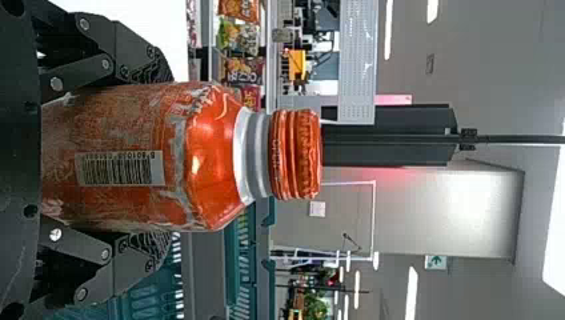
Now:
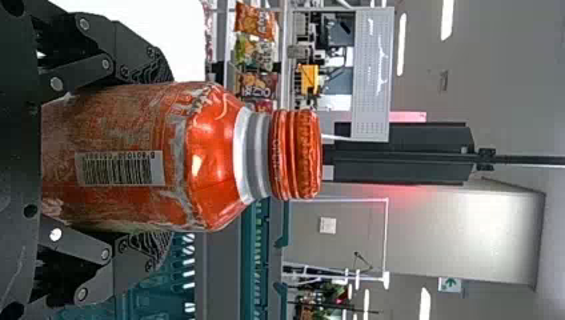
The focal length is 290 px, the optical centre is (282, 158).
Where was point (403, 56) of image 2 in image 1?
[389, 41]
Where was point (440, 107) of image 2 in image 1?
[426, 89]
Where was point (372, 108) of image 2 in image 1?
[358, 92]
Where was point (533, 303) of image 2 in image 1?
[511, 275]
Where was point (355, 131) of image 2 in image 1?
[341, 115]
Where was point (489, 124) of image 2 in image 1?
[473, 106]
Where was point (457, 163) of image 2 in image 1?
[441, 144]
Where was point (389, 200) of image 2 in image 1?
[376, 182]
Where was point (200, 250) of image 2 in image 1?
hidden
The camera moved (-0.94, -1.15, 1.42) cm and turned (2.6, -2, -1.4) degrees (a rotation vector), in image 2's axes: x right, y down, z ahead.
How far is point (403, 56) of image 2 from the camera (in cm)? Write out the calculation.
Match in image 1: (389, 41)
Lens distortion: small
Without the rotation = (389, 41) rotated by (-2.6, 2, 1.4) degrees = (401, 57)
Parallax in x = 401 - 403 = -2 px, too small to triangulate
Depth by eye ≈ 604.6 cm
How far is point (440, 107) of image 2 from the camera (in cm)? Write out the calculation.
Match in image 1: (426, 89)
Lens distortion: small
Without the rotation = (426, 89) rotated by (-2.6, 2, 1.4) degrees = (439, 105)
Parallax in y = 105 - 107 = -2 px, too small to triangulate
Depth by eye ≈ 405.3 cm
